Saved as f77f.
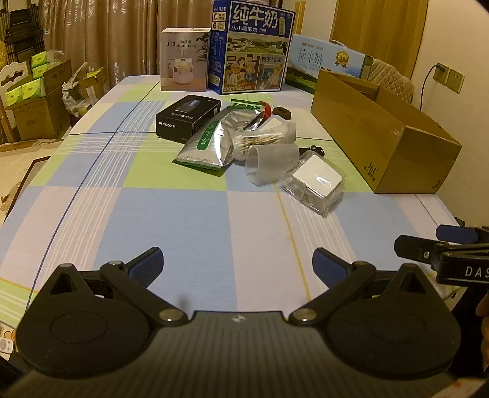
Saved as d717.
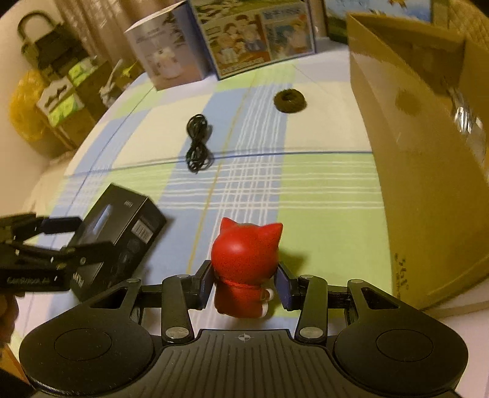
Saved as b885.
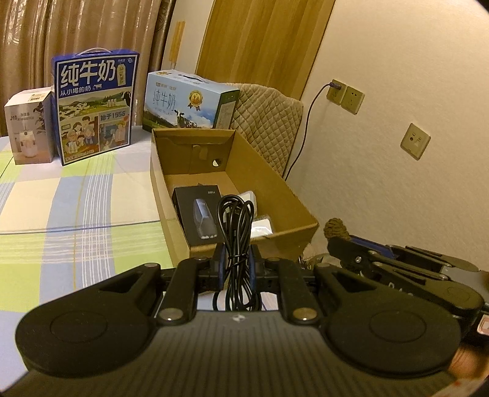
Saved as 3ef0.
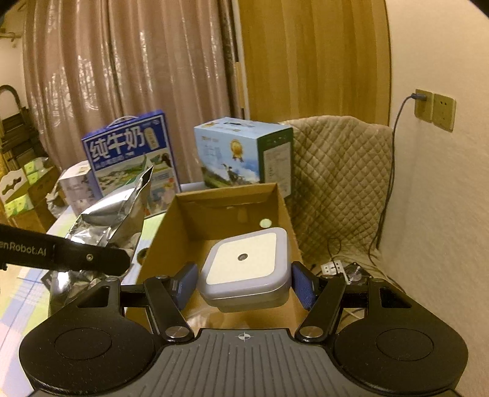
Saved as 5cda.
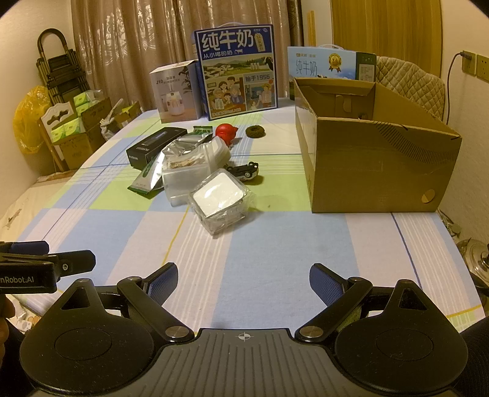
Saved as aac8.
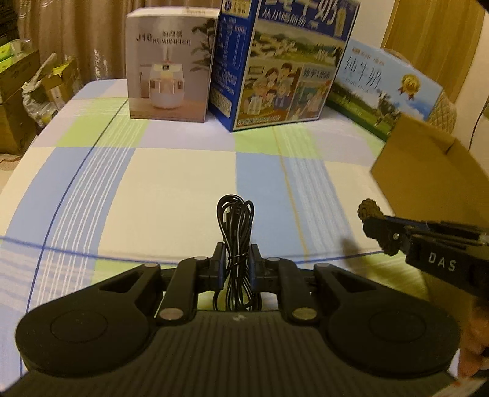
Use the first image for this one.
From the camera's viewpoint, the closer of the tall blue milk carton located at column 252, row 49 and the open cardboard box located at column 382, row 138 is the open cardboard box.
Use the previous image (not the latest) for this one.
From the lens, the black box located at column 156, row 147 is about forty-three centimetres away.
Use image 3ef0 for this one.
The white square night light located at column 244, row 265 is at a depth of thirteen centimetres.
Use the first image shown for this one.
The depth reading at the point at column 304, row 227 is twenty-seven centimetres.
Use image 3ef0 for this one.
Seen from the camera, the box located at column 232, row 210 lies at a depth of forty-seven centimetres.
